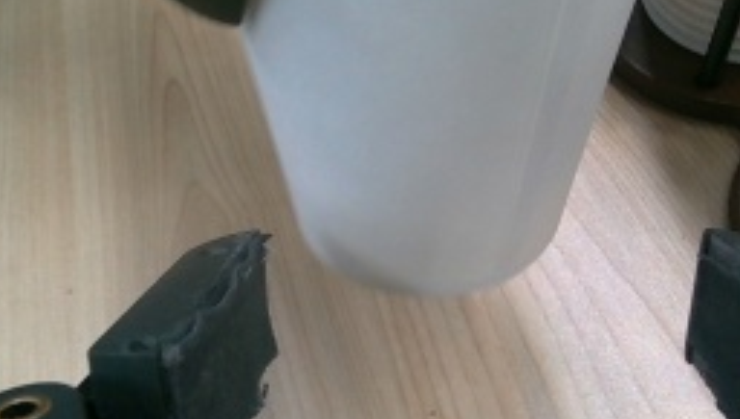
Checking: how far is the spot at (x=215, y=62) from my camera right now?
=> about 282 millimetres
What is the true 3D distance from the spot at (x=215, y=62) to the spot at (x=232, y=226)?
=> about 88 millimetres
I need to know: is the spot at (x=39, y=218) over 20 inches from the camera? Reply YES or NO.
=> NO
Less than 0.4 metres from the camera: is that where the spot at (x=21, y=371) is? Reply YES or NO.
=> YES
